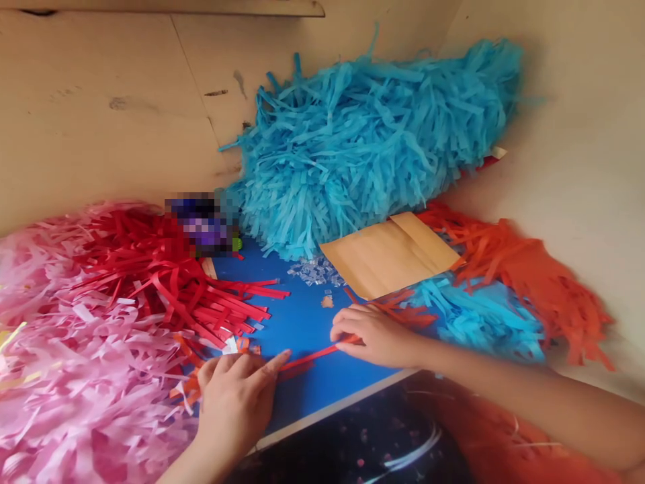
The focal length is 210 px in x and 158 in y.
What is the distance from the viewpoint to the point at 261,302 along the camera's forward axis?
0.369 meters

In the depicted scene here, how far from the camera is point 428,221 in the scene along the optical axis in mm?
499

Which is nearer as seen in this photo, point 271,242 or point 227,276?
point 227,276

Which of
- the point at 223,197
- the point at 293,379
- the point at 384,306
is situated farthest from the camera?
the point at 223,197

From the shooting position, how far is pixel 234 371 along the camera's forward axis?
10.16 inches

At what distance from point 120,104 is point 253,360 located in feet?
1.783

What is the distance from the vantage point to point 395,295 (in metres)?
0.394

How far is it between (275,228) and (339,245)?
5.63 inches

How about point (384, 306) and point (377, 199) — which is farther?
point (377, 199)

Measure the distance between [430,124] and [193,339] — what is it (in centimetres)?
58.1

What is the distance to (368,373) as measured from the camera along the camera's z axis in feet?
1.015

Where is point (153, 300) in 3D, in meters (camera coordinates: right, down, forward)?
(-0.285, 0.130, 0.332)

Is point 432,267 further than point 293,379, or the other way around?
point 432,267

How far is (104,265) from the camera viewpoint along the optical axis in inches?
13.07

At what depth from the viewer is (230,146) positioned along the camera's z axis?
1.406 ft

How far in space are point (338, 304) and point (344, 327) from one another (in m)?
0.072

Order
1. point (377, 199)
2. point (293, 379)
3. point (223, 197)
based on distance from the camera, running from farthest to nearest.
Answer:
point (223, 197)
point (377, 199)
point (293, 379)

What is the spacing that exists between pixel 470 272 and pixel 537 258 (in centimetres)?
12.5

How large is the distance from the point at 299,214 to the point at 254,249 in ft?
0.482

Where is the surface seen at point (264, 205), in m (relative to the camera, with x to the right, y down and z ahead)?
(-0.120, -0.101, 0.428)

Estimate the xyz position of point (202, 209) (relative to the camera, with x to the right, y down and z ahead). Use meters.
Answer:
(-0.283, -0.102, 0.475)

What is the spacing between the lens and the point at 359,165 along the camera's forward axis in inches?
14.96

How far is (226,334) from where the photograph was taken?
322 millimetres
